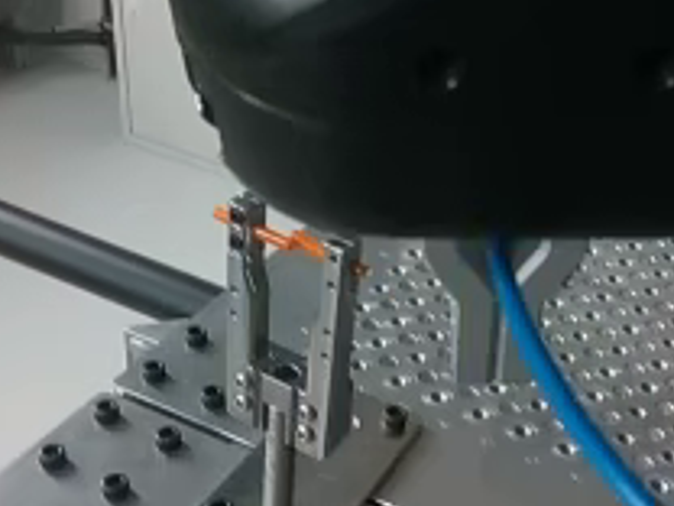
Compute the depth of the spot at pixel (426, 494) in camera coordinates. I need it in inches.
Maybe 15.0 in.
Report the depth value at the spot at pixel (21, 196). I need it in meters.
It's roughly 1.833 m from the lens.
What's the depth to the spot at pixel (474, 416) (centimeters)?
Approximately 42.1 cm.
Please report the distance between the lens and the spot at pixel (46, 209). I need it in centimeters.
About 180.3 cm.
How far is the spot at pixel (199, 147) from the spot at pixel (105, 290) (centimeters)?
approx 141.5 cm
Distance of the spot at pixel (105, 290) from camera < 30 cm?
No.
